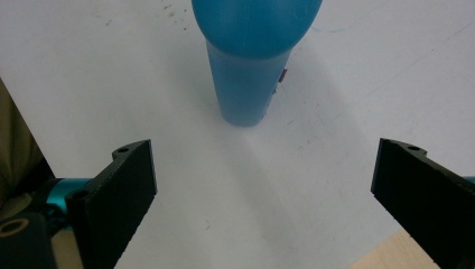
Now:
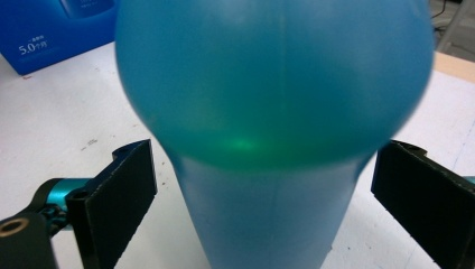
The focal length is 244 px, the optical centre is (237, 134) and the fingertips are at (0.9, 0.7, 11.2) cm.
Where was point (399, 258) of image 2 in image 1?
[333, 113]
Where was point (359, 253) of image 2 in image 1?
[309, 107]
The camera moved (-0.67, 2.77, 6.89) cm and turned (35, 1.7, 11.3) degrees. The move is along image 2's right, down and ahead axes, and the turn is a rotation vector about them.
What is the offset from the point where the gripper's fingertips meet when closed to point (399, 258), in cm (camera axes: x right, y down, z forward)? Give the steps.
Match in image 1: (333, 113)
Lens distortion: small
Without the rotation = (333, 113) rotated by (-35, -1.7, -11.3) degrees = (345, 252)
Disparity in x = 345 − 399 = -54 px
Pixels from centre = 345 − 237 = 108 px
Depth = (focal length × move right − pixels from centre × move ahead) ÷ disparity = (244 × (-0.67) − 108 × 6.89) ÷ (-54) = (-163.48 − 744.12) ÷ (-54) = -907.6 ÷ (-54) = 16.8 cm
Right of the camera ≈ 11.3 cm
Down from the camera ≈ 8.6 cm
From the fingertips = (right, down, depth) − fingertips = (11.3, 8.6, 16.8) − (0.9, 0.7, 11.2) = (10.4, 7.9, 5.6) cm
Between the fingers? no
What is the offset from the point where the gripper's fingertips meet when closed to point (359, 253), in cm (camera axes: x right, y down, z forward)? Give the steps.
Match in image 1: (309, 107)
Lens distortion: small
Without the rotation = (309, 107) rotated by (-35, -1.7, -11.3) degrees = (317, 250)
Disparity in x = 317 − 359 = -42 px
Pixels from centre = 317 − 237 = 80 px
Depth = (focal length × move right − pixels from centre × move ahead) ÷ disparity = (244 × (-0.67) − 80 × 6.89) ÷ (-42) = (-163.48 − 551.2) ÷ (-42) = -714.68 ÷ (-42) = 17.0 cm
Right of the camera = (x − centre x) × depth ÷ focal length = (359 − 237) × 17.0 ÷ 244 = 8.5 cm
Down from the camera = (y − centre y) × depth ÷ focal length = (253 − 134) × 17.0 ÷ 244 = 8.3 cm
From the fingertips = (right, down, depth) − fingertips = (8.5, 8.3, 17.0) − (0.9, 0.7, 11.2) = (7.6, 7.6, 5.8) cm
Between the fingers? no
